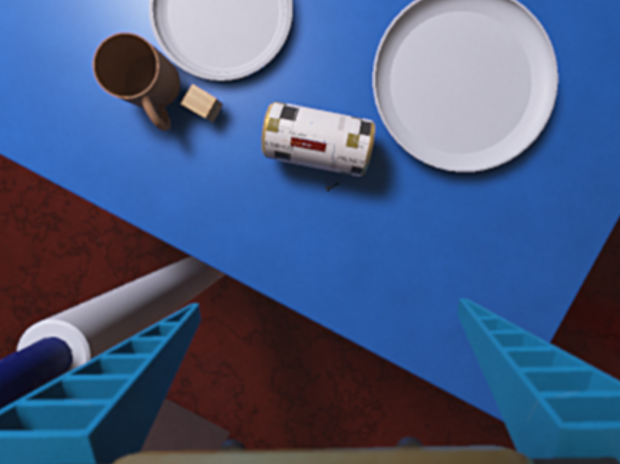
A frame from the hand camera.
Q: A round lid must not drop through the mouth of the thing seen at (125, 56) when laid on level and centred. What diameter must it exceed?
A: 6.9 centimetres.
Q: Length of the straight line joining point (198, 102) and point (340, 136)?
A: 17.8 centimetres.
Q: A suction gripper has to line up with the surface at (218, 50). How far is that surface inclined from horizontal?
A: 0 degrees.
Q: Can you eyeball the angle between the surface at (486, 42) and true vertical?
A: 90 degrees.
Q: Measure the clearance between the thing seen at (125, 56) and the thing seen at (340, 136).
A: 11.6 centimetres.
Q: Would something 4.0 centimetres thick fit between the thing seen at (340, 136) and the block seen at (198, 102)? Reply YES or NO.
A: YES.
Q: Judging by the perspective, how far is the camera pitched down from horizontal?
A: 83 degrees.
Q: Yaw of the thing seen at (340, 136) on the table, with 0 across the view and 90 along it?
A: 11 degrees.
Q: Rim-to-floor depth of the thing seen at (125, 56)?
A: 5.8 centimetres.
